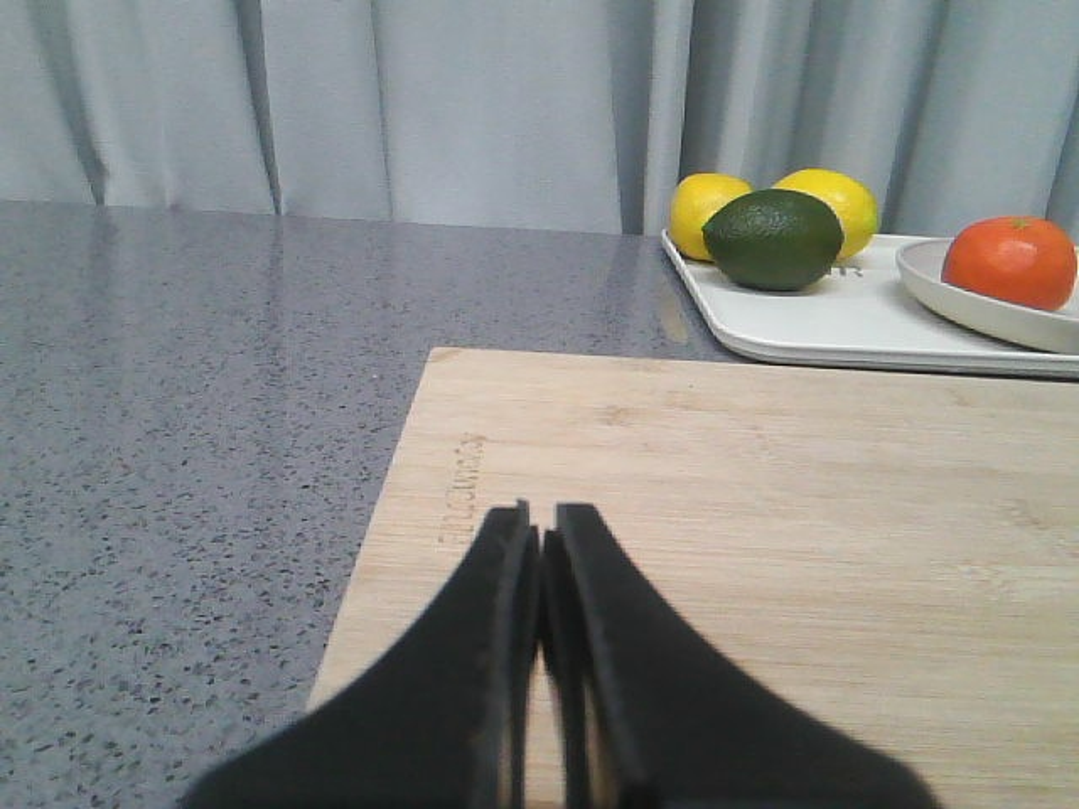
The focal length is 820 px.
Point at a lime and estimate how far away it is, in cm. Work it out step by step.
Location: (773, 240)
Edge pixels: (705, 240), (842, 240)
Span in pixels = 842 - 705 = 137 px
Actual span ≈ 8.4 cm
Distance = focal length * actual span / span in pixels = 820 * 8.4 / 137 = 50.3 cm
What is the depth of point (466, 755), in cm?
6.2
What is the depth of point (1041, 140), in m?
0.67
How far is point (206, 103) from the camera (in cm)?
63.8
